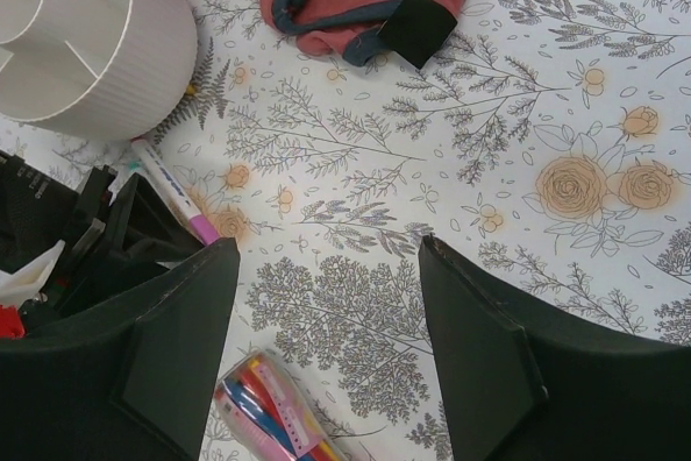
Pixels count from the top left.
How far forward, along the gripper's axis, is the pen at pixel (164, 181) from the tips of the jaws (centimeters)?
~15.6 centimeters
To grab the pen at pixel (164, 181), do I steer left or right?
left
